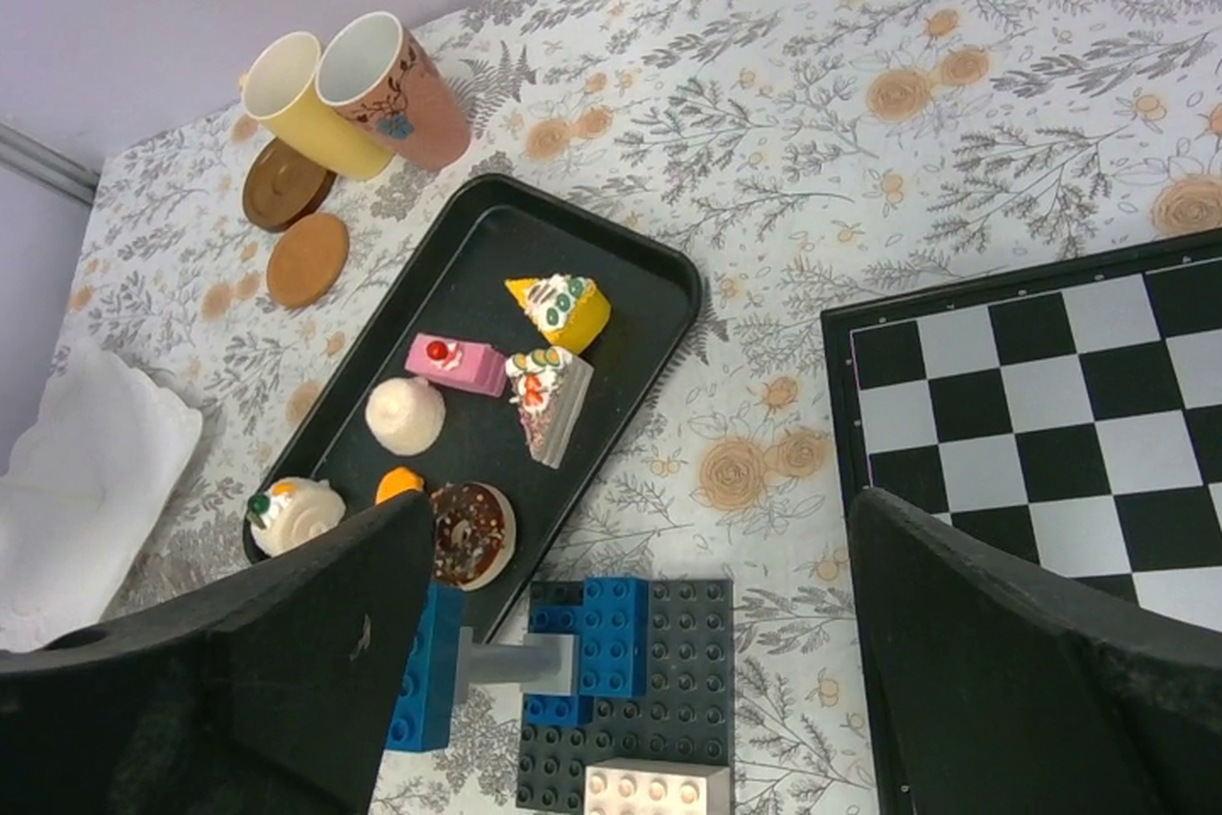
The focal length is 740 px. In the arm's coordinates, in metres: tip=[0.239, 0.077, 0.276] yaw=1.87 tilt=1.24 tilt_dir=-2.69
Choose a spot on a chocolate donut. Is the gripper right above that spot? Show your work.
Chocolate donut: pixel (476, 533)
Where the gripper would land: (854, 605)
Offset right in the picture: about -0.218 m
Offset up in the picture: about 0.047 m
Picture right, in the arm's axes = (cos(yaw), sin(yaw)) = (cos(1.87), sin(1.87)) = (-0.295, 0.956)
Picture up, in the arm's axes = (-sin(yaw), cos(yaw)) = (-0.956, -0.295)
Move = offset right * picture right + offset up * picture up = -0.218 * (-0.295, 0.956) + 0.047 * (-0.956, -0.295) = (0.019, -0.222) m
Goal = tip + move = (0.239, 0.077) + (0.019, -0.222) = (0.258, -0.145) m
Length of the move = sqrt(0.019^2 + (-0.222)^2) = 0.223 m
Lined up (within 0.02 m)? 0.223 >= 0.02, so no
